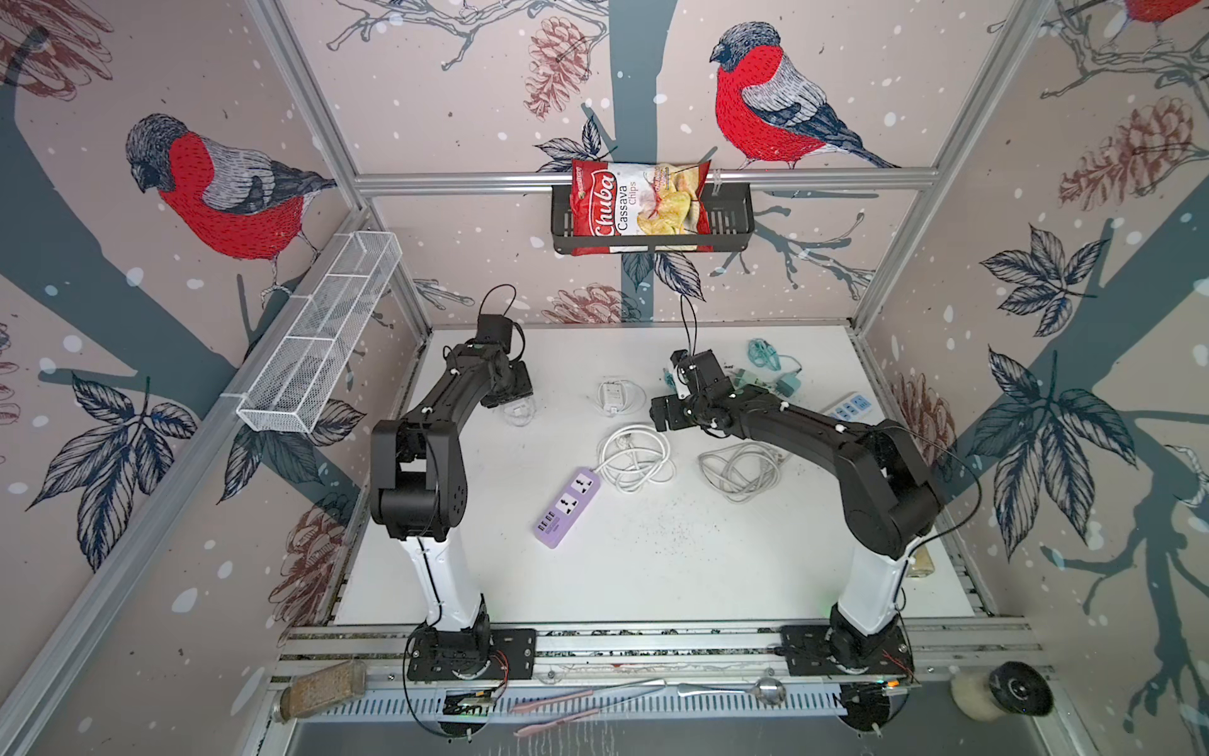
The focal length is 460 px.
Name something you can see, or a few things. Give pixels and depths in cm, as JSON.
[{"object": "purple power strip", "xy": [567, 509], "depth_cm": 88.0}, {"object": "white wire mesh basket", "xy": [298, 379], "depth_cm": 73.0}]
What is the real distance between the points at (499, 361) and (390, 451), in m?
0.24
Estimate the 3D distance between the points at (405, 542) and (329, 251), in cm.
62.6
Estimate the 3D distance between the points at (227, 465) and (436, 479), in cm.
39.2
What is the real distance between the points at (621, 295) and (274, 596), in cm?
93.8
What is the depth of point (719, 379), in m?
0.76
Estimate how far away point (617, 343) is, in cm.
129.1
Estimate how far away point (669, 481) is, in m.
0.94
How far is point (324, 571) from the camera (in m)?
0.86
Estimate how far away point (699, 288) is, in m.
1.22
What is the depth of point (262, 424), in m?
0.67
